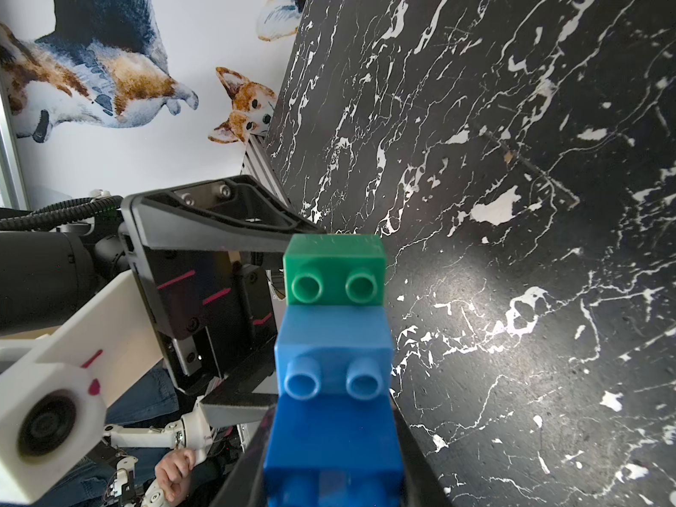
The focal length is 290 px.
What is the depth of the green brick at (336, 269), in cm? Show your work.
Real size: about 3.2 cm
Opposite edges: (284, 269), (385, 270)
Size in pixels = sqrt((385 - 284)^2 + (270 - 269)^2) = 101 px
Depth = focal length * real size / size in pixels = 290 * 3.2 / 101 = 9.2 cm
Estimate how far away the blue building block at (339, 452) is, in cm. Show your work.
Real size: about 3.1 cm
Opposite edges: (266, 452), (400, 452)
Size in pixels = 400 - 266 = 134 px
Depth = focal length * real size / size in pixels = 290 * 3.1 / 134 = 6.7 cm
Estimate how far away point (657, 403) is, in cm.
17.4
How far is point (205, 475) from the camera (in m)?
0.855
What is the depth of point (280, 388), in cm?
8.0
